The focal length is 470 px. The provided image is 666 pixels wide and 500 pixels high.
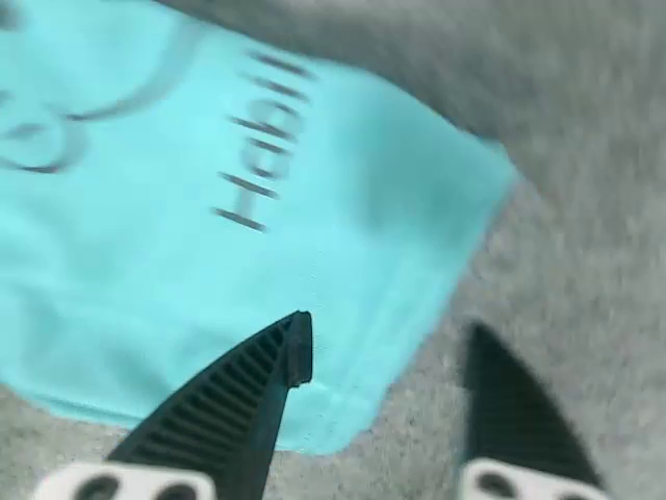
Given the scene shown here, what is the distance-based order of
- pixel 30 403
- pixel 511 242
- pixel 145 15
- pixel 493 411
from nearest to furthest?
pixel 493 411
pixel 145 15
pixel 511 242
pixel 30 403

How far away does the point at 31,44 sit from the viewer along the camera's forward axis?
0.154 m

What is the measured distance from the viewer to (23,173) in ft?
0.564

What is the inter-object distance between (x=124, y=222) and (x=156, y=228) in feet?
0.040

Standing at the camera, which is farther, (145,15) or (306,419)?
(306,419)

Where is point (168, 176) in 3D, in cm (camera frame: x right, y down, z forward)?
(-6.4, -2.7, 17.1)

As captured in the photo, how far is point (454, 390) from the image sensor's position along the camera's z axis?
212 millimetres

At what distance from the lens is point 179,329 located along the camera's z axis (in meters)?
0.200

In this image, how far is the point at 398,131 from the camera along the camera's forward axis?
16.2cm

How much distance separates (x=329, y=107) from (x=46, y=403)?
0.191 metres

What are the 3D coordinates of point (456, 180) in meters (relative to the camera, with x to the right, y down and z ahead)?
(0.041, -0.025, 0.169)

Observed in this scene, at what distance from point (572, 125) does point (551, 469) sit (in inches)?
4.79

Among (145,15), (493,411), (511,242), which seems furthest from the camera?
(511,242)

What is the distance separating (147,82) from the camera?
158 millimetres

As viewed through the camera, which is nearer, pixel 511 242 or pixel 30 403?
pixel 511 242

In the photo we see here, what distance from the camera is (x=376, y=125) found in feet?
0.530

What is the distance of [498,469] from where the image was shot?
0.252ft

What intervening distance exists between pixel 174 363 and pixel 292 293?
0.065 m

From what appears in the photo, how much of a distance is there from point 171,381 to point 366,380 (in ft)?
0.290

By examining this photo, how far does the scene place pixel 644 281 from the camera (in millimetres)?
186

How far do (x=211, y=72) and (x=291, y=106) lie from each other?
28mm

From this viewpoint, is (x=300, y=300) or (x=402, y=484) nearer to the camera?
(x=300, y=300)

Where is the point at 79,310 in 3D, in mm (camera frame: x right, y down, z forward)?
(-110, 25, 197)
